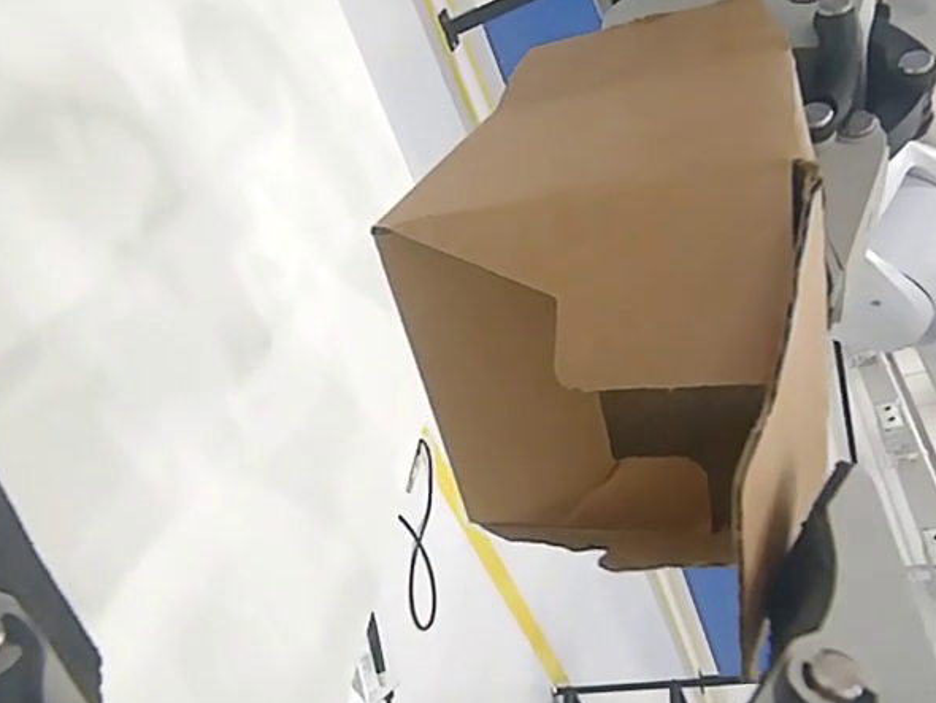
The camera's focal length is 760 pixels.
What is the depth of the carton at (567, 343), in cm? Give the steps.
Physical span ≈ 7.7 cm
Edges: (422, 380), (825, 278)
Span in pixels = √((825 - 422)² + (380 - 278)²) = 416 px
Distance = focal length × physical span / span in pixels = 760 × 7.7 / 416 = 14.1 cm
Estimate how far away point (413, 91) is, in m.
2.481
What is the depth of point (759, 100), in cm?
14.2
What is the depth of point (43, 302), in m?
0.280
